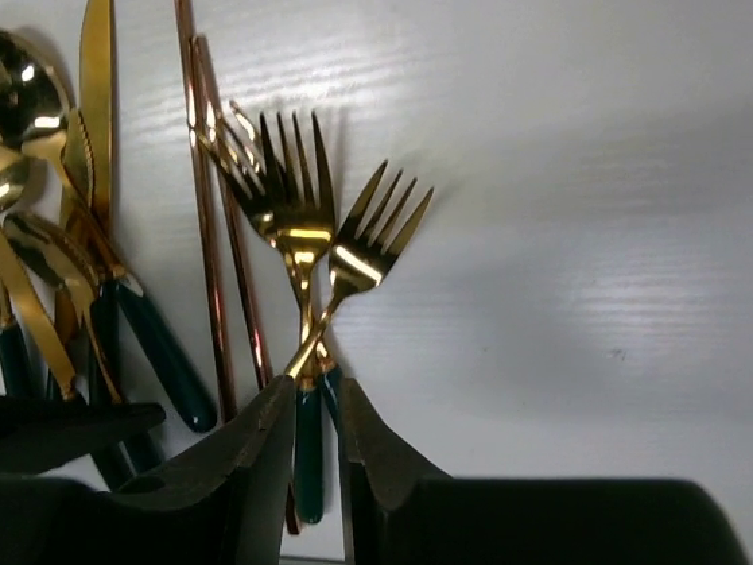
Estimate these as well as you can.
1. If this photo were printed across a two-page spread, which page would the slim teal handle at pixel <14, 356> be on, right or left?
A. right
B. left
B
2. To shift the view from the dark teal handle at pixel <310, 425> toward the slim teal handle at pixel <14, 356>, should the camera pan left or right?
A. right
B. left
B
